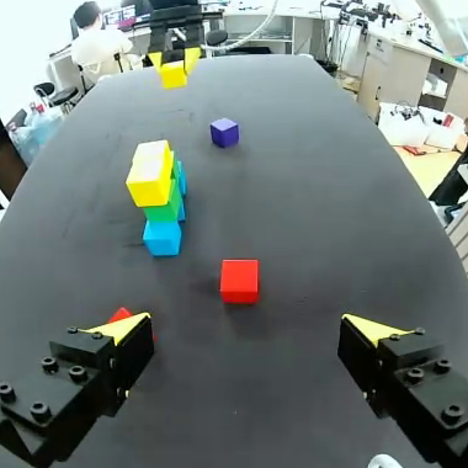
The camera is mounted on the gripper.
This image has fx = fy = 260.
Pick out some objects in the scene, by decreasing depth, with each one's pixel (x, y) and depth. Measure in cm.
1. office chair: [62, 99], 164.1 cm
2. purple cube: [224, 132], 35.5 cm
3. green block: [169, 212], 24.0 cm
4. blue cube: [161, 238], 24.0 cm
5. red cube: [239, 278], 21.7 cm

